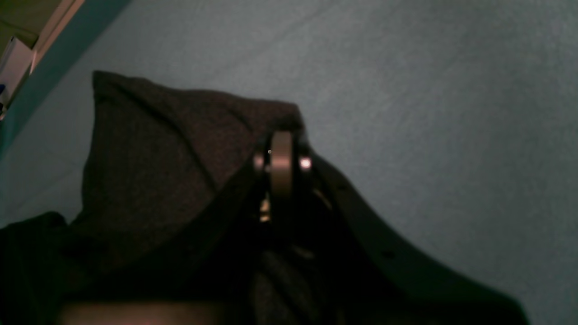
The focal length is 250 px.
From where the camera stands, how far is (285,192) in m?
0.094
